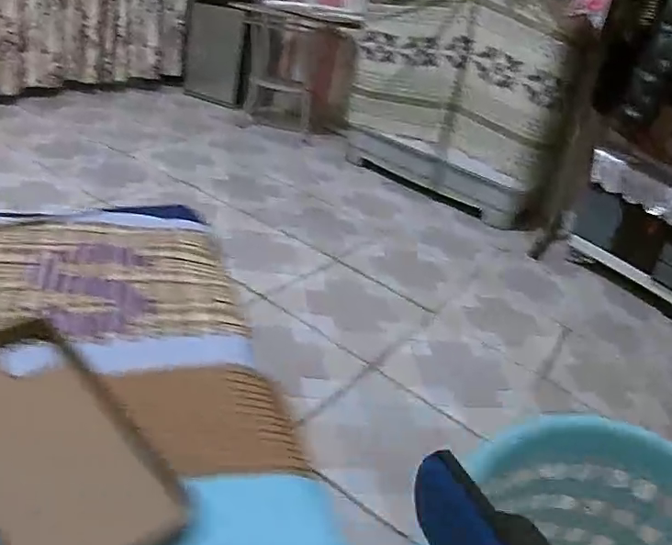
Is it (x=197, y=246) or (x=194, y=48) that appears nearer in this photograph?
(x=197, y=246)

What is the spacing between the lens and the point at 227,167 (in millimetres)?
1937

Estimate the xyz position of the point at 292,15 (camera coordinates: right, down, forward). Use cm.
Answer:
(-12.9, -102.5, 210.1)

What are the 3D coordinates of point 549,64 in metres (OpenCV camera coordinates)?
(0.749, -0.679, 1.722)

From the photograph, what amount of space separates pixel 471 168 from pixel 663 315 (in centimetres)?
87.4

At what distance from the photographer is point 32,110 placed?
2171mm

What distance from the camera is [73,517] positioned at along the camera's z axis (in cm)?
18.1

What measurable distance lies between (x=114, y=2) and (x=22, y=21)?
1.605 ft

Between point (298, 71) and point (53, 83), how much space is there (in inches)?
46.62

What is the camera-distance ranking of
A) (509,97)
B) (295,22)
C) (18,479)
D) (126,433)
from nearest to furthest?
(18,479)
(126,433)
(509,97)
(295,22)

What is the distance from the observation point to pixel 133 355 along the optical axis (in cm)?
27.4

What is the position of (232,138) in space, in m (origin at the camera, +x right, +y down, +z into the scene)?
(-0.409, -0.553, 2.253)

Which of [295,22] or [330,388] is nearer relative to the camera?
[330,388]

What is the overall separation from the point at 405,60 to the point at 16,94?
71.69 inches

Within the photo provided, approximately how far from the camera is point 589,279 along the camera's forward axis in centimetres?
183.8

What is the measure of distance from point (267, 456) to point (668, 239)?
1.913 m

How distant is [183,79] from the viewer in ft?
9.654

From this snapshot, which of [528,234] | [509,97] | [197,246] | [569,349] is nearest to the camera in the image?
[197,246]

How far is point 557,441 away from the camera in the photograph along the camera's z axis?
0.902 feet

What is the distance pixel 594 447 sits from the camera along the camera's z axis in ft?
0.930

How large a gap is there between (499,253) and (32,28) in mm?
2193

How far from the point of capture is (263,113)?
2.635 meters
